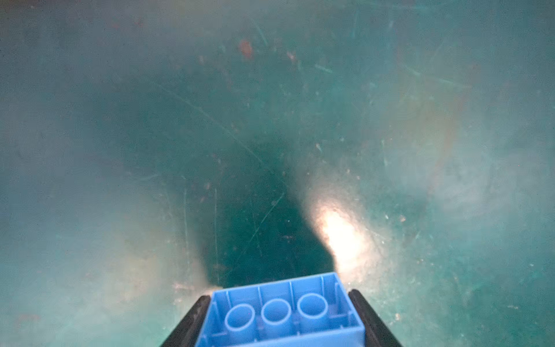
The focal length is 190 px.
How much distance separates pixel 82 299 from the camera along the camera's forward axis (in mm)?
105

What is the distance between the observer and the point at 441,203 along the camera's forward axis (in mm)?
102

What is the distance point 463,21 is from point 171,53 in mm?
128

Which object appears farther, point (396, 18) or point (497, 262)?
point (497, 262)

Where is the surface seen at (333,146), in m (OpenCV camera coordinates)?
(0.029, -0.019, 0.094)

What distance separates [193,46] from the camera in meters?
0.083

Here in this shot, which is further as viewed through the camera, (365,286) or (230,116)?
(365,286)

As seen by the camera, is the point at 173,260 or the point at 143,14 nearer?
the point at 143,14

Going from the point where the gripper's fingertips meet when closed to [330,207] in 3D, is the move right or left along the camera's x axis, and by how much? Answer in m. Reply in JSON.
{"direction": "right", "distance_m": 0.031}

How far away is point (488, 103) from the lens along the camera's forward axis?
92mm

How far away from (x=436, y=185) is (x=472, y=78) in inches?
1.90

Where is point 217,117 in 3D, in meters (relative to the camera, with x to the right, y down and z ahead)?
(-0.026, -0.030, 0.089)

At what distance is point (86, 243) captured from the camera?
99 mm

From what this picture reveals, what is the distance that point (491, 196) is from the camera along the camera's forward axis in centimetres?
10.2

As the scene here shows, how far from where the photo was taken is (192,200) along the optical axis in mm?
97

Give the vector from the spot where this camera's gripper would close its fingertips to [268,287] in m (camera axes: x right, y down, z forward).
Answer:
(-0.001, -0.009, -0.006)

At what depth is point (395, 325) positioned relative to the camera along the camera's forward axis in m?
0.117

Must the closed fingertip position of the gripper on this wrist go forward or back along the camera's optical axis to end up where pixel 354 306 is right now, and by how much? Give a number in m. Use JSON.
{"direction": "back", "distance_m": 0.018}

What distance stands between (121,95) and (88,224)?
62 mm

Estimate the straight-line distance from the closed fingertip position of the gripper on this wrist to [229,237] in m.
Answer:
0.036

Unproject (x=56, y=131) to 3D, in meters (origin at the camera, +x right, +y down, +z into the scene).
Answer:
(-0.098, -0.025, 0.088)

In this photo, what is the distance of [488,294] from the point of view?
4.53 inches

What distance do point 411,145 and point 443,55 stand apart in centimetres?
3.8

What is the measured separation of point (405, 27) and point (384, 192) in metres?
0.069

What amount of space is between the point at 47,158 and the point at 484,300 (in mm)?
245
